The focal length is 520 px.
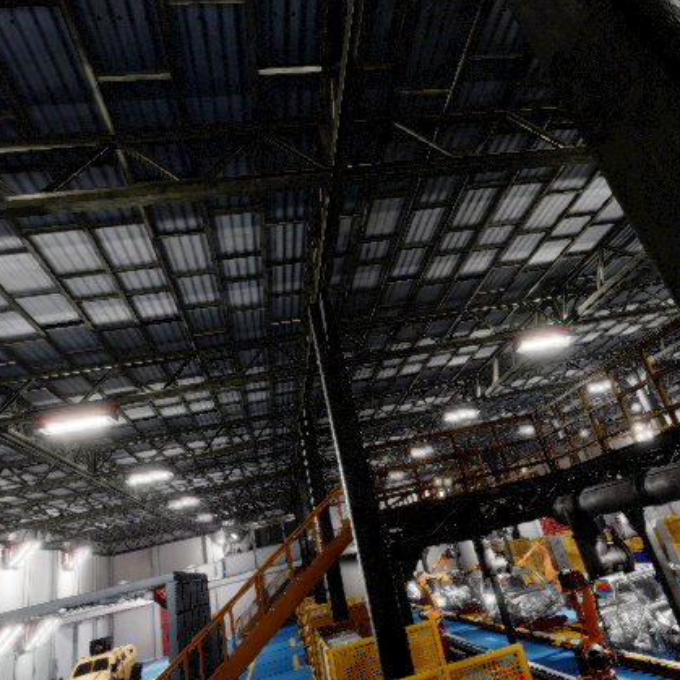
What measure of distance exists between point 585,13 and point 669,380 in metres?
35.5

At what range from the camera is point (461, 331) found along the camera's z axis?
17.0 m

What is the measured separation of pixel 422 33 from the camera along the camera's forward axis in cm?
626

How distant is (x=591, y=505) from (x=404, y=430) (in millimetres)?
21043

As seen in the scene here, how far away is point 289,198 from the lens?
884cm

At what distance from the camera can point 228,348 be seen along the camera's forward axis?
1380 centimetres

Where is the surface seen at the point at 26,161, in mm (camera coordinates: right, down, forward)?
(-4259, -2468, 6977)

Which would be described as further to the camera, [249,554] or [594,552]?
[249,554]

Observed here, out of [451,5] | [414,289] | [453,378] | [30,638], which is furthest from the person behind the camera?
[30,638]

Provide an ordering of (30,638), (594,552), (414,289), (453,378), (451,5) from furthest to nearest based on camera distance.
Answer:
1. (30,638)
2. (453,378)
3. (414,289)
4. (594,552)
5. (451,5)

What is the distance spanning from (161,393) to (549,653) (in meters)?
13.0

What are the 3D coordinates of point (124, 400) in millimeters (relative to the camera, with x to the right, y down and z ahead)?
(-5247, 1374, 13062)

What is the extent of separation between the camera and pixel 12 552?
29.5 meters

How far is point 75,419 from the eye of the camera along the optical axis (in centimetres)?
1250

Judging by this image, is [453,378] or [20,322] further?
[453,378]

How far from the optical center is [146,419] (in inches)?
716

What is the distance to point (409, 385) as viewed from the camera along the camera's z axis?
2160 centimetres

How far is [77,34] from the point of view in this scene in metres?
5.40

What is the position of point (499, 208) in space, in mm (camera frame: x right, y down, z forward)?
(3327, -2783, 10493)

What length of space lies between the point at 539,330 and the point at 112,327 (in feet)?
37.1

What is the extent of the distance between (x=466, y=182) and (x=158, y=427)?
1481 cm

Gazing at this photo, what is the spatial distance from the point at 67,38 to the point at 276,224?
445 centimetres

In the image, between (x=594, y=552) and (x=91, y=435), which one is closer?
(x=594, y=552)
